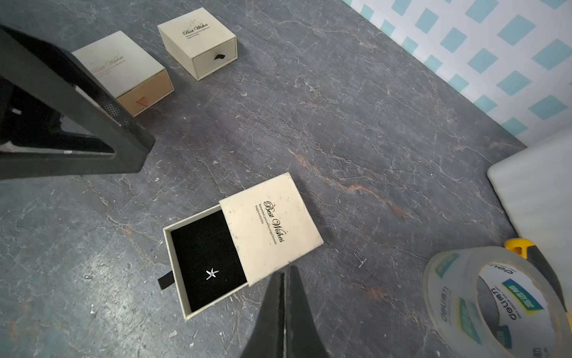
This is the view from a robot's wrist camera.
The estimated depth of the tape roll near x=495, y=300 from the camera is 23.1 cm.
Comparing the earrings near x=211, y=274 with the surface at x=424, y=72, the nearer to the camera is the earrings near x=211, y=274.
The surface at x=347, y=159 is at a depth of 28.3 cm.
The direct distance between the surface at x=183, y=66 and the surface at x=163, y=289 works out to 28.3 cm.
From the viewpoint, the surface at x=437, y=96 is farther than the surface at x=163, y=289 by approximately 16.9 cm.
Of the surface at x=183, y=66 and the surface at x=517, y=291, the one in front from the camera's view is the surface at x=517, y=291.
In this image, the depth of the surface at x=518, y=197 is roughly 26.4 cm.
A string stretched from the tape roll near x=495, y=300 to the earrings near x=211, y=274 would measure 32.0 cm.
